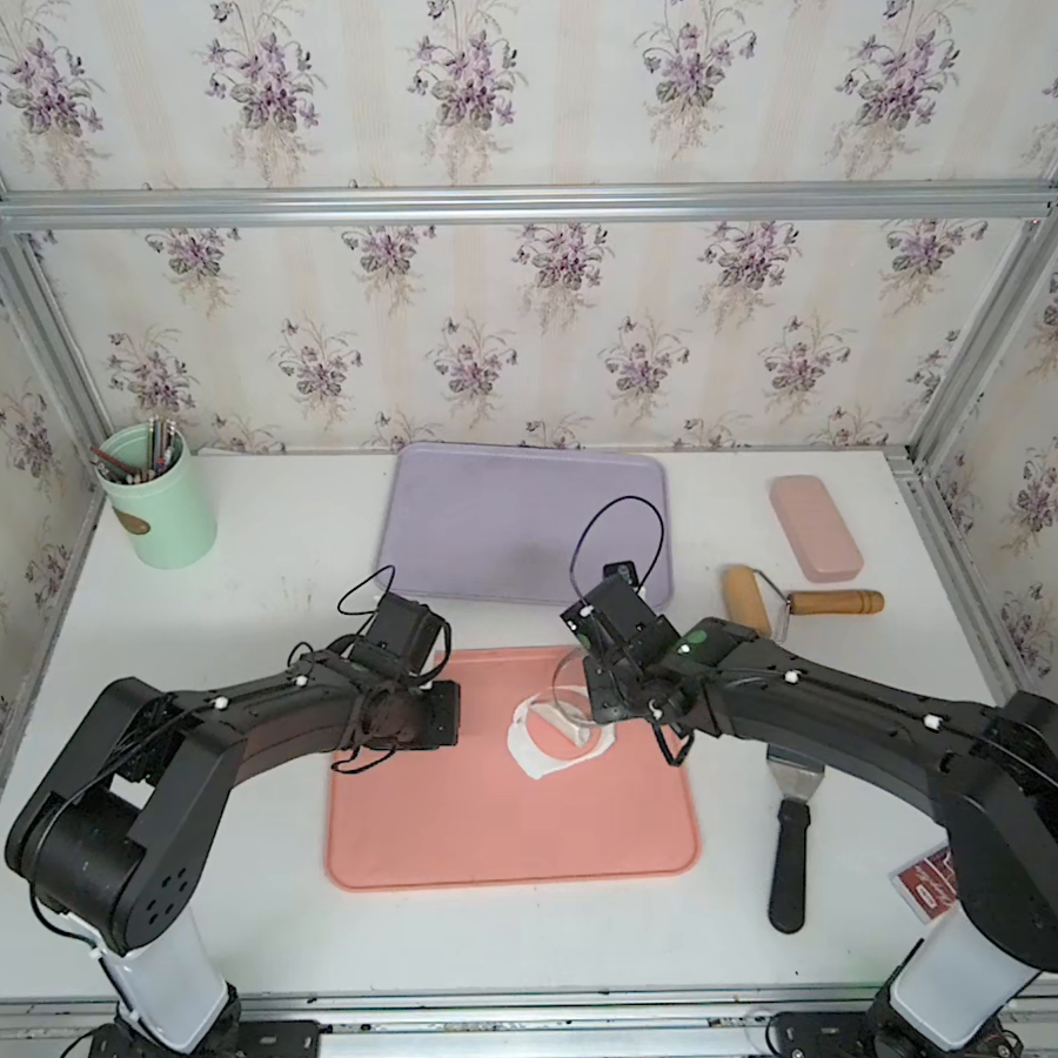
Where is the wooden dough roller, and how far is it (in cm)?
(801, 600), 104.0 cm
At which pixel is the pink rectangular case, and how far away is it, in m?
(823, 543), 1.108 m
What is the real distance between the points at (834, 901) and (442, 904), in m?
0.38
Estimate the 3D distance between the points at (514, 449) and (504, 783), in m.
0.51
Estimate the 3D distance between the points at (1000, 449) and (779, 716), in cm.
75.0
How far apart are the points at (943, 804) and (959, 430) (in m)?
0.90
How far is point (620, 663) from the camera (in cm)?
70.9
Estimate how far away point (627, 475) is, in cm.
121.1
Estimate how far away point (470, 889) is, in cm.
84.6
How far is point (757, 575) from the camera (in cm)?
107.1
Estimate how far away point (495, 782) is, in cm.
92.0
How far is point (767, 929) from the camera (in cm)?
82.3
